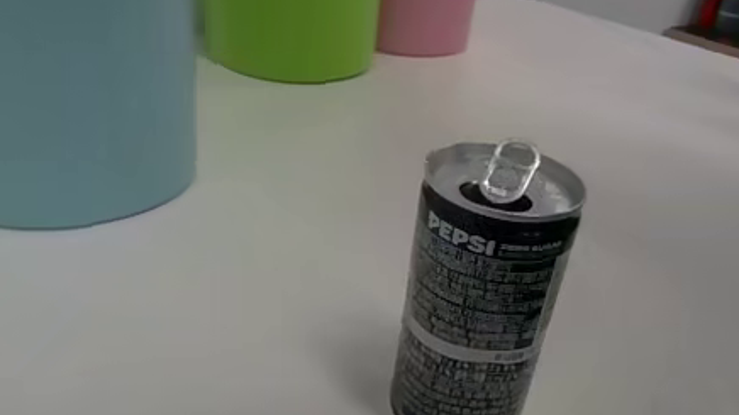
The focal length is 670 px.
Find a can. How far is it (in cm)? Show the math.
Position in the image: (490, 253)
Edges: (408, 281), (552, 308)
Apparent span = sqrt((552 - 408)^2 + (308 - 281)^2) = 147 px
Actual span: about 4.8 cm
Depth = focal length * actual span / apparent span = 670 * 4.8 / 147 = 21.9 cm
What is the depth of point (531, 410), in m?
0.27
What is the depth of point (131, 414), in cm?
24.6
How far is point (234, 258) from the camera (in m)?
0.34
